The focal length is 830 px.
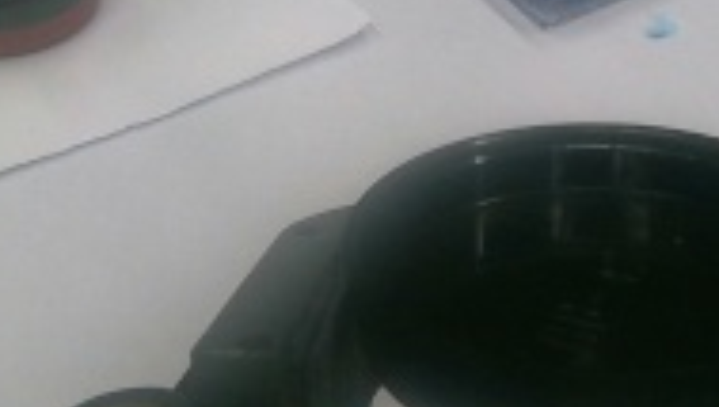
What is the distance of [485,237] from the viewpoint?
0.092 m

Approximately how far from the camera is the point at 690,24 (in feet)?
0.816

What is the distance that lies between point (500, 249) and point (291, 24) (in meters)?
0.158

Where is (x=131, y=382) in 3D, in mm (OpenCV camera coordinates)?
(-43, 35, 168)

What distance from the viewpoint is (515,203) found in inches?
3.63

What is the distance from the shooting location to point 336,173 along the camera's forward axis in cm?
20.4

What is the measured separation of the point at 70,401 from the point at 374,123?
3.74 inches

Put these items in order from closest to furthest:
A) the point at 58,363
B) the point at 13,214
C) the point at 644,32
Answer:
1. the point at 58,363
2. the point at 13,214
3. the point at 644,32

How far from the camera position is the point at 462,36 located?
23.8 centimetres

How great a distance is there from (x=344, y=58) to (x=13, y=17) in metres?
0.077

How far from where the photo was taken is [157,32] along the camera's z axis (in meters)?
0.231

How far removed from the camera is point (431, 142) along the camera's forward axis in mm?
211

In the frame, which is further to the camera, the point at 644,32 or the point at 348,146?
the point at 644,32

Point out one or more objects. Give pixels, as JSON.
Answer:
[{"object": "round black cap", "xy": [606, 290]}]

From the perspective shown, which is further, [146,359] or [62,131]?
[62,131]

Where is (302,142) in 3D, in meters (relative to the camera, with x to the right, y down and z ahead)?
(-0.013, -0.015, 0.209)

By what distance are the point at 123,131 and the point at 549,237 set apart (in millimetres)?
141

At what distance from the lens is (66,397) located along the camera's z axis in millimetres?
166
